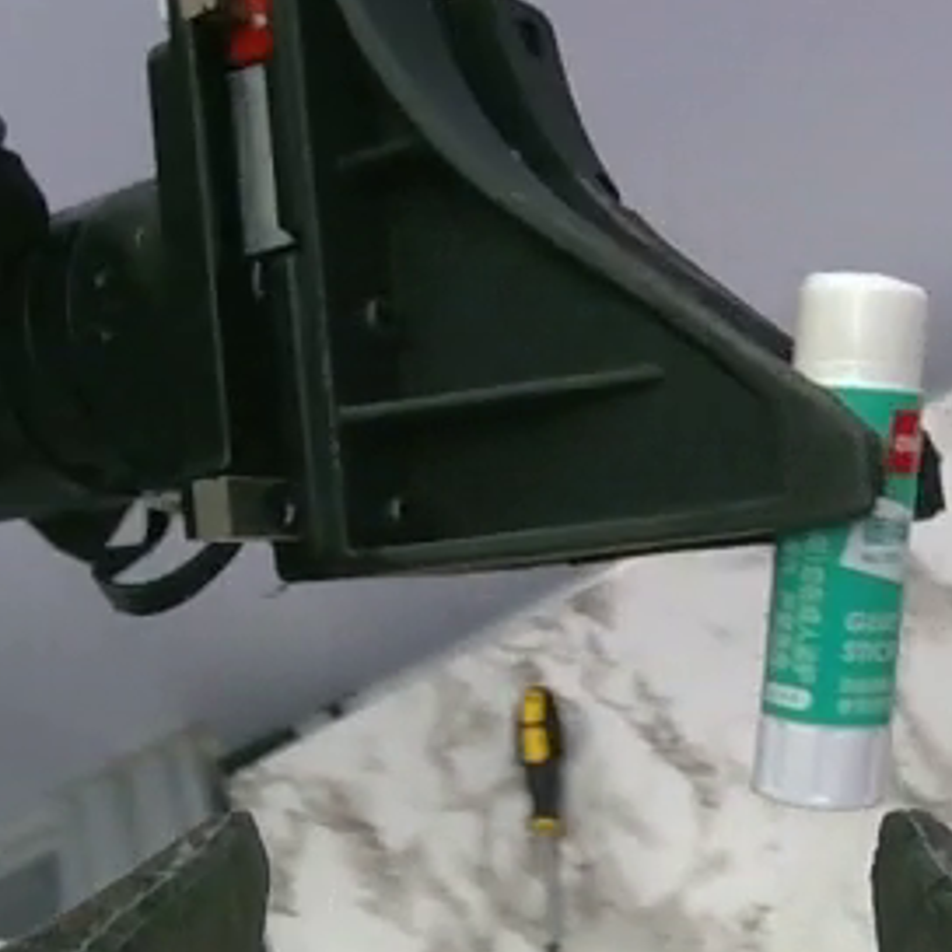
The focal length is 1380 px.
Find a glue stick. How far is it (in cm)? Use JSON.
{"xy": [862, 323], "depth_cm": 18.5}
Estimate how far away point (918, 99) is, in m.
0.735
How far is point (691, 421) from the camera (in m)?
0.192
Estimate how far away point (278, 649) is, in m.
0.801
